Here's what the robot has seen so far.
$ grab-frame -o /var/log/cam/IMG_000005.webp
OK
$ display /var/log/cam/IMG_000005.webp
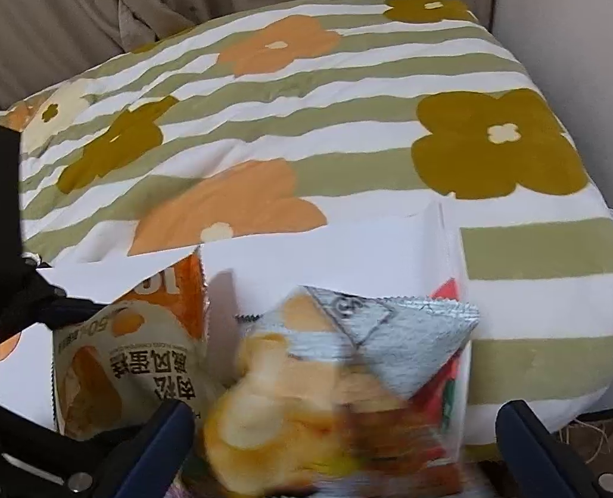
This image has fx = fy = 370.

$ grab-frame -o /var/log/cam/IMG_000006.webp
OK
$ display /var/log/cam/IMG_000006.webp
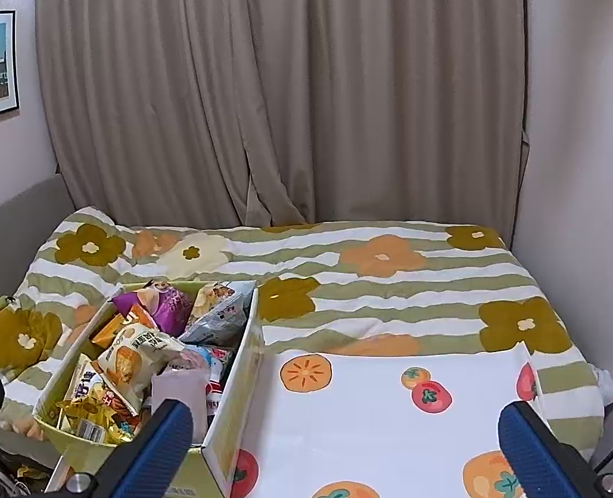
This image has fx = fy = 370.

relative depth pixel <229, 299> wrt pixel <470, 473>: 5 inches
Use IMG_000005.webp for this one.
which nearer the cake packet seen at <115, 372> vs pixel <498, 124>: the cake packet seen at <115, 372>
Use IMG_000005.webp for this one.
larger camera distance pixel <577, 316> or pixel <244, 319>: pixel <577, 316>
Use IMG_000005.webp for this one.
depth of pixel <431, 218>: 8 inches
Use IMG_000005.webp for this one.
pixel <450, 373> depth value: 5 inches
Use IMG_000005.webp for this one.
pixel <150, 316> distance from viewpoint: 6 inches
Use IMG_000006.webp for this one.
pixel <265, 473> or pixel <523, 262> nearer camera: pixel <265, 473>
